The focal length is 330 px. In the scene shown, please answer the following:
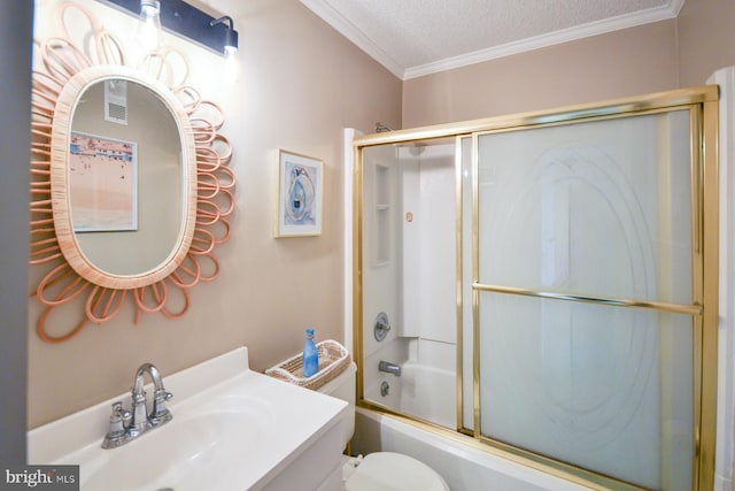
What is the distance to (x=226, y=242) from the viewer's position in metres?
1.24

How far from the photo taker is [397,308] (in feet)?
7.77

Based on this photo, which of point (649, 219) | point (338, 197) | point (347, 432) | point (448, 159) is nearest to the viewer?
point (649, 219)

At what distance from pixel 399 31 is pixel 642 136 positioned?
4.44 feet

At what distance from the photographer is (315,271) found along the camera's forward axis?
1.69 meters

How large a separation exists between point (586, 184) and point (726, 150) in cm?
41

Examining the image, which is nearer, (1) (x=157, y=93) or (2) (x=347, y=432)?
(1) (x=157, y=93)

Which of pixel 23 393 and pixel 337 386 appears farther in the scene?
pixel 337 386

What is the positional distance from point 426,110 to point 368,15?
825mm

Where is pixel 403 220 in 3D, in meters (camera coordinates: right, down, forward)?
(0.26, -0.18, 2.38)

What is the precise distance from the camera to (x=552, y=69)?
2.01 m

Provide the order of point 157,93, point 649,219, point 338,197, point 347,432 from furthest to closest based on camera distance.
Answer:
point 338,197 > point 347,432 > point 649,219 > point 157,93

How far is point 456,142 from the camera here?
5.46 ft

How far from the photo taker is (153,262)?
3.33ft

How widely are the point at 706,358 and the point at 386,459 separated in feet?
4.27

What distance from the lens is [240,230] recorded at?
1.29 m

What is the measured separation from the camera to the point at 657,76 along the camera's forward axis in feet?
5.83

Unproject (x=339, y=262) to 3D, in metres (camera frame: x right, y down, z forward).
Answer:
(-0.16, 0.10, 1.86)

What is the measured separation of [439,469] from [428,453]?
81 millimetres

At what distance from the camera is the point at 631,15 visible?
5.82ft

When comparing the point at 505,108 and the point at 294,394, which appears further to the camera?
the point at 505,108

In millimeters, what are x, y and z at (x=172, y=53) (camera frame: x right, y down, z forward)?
(-625, -615, 1061)

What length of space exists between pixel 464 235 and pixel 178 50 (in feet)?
4.53
